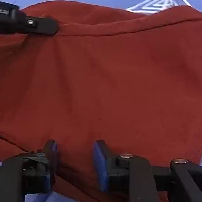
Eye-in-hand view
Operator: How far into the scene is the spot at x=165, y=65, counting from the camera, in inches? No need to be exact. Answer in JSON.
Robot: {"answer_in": 7}
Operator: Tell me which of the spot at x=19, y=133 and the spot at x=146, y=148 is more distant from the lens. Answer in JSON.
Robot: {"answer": "spot at x=19, y=133"}
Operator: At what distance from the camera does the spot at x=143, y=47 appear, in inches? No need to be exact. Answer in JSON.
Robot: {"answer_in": 7}
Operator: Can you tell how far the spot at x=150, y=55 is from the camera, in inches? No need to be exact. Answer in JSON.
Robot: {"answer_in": 7}
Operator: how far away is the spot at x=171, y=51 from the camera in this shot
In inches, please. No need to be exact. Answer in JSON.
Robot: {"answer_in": 7}
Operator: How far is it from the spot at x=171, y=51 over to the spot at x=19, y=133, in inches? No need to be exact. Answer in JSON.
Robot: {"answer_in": 5}
